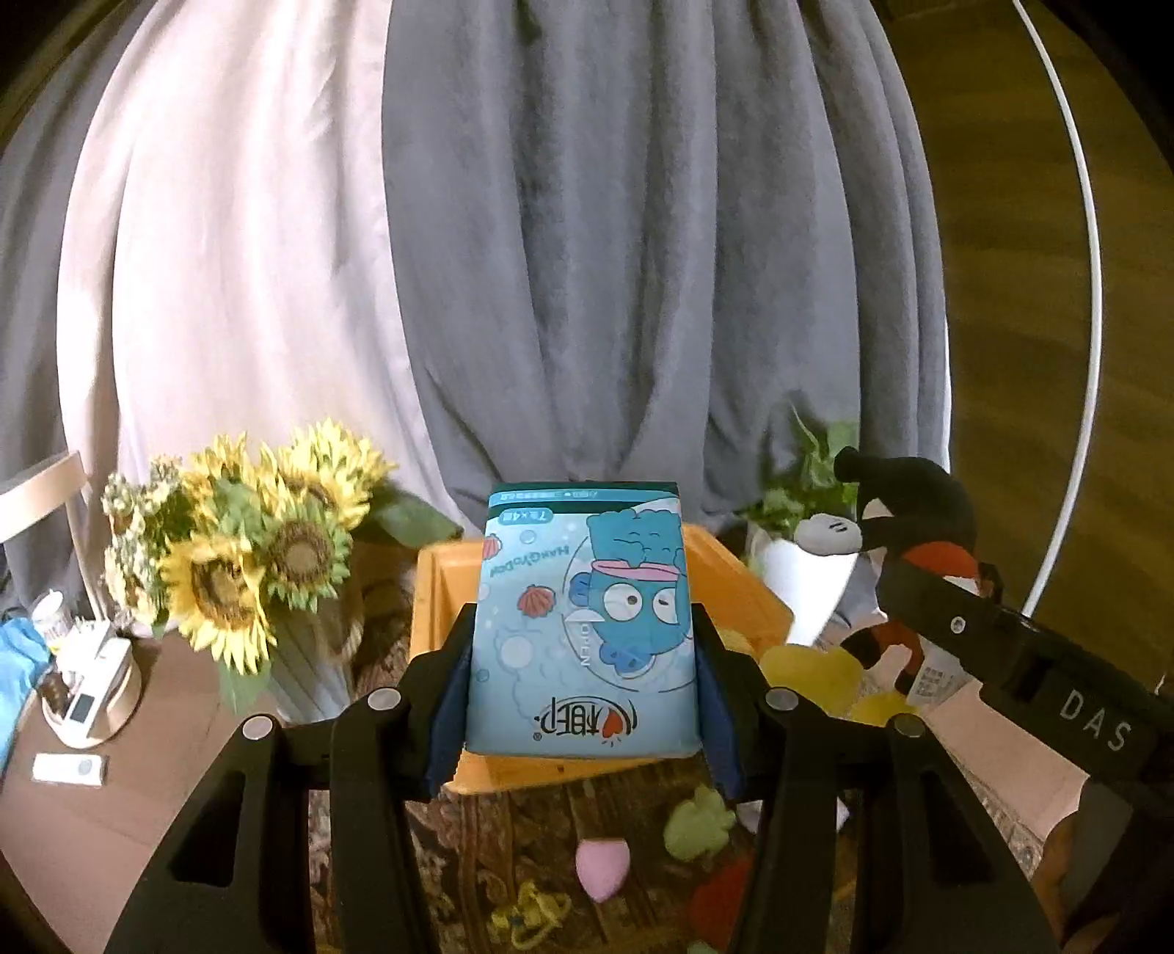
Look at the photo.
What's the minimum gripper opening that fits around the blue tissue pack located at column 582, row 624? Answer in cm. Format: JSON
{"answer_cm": 5.0}
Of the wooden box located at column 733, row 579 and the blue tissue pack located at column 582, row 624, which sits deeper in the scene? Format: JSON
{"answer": "wooden box"}
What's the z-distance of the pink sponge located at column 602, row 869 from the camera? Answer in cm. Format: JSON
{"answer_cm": 23.2}
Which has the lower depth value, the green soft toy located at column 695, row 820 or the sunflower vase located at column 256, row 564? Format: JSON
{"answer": "sunflower vase"}
